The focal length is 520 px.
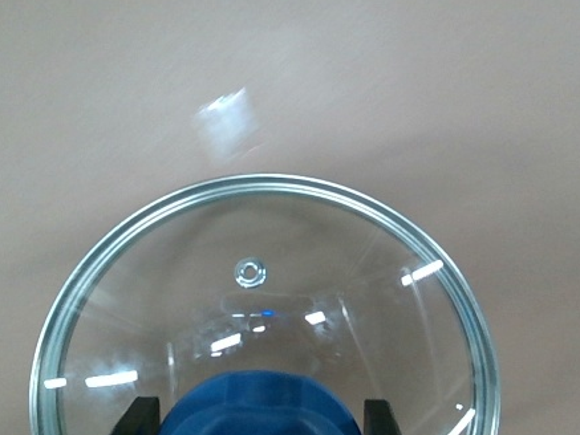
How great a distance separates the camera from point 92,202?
0.860 ft

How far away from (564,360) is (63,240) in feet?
0.926

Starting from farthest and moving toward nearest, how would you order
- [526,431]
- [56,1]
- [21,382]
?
1. [526,431]
2. [21,382]
3. [56,1]

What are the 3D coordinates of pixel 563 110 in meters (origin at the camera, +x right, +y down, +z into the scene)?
(0.143, -0.056, 0.268)

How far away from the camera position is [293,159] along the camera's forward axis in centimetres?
26.5

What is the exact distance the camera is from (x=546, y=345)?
286 mm

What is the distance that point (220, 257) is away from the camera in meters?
0.263

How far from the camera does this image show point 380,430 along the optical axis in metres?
0.133

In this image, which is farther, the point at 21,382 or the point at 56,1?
the point at 21,382

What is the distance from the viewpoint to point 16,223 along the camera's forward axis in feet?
0.859

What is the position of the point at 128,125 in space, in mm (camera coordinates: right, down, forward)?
(-81, -46, 258)

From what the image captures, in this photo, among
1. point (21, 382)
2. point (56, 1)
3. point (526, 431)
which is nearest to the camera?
point (56, 1)

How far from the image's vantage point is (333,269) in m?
0.264

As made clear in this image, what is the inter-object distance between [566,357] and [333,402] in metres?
0.206

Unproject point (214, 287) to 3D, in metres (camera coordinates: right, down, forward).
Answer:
(-0.039, 0.036, 0.263)

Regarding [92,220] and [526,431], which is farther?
[526,431]

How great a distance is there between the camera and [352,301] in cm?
26.4

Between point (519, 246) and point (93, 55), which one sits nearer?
point (93, 55)

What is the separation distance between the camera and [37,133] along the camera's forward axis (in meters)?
0.256

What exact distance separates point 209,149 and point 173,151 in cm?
1.8

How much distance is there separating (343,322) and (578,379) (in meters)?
0.145

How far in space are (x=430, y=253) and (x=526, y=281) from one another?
0.409 feet
